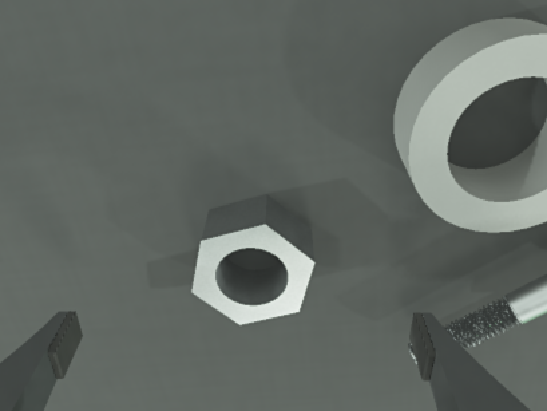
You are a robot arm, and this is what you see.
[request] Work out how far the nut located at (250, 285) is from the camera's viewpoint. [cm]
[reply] The depth is 15.5 cm.
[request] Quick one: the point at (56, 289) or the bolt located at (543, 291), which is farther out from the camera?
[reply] I think the point at (56, 289).
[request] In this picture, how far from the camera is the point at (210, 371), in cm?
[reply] Depth: 18.6 cm.
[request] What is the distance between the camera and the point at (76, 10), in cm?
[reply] The depth is 12.2 cm.
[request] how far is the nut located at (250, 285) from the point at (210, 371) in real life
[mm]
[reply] Just about 51 mm.
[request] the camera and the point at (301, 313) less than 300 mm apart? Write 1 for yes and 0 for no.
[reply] 1
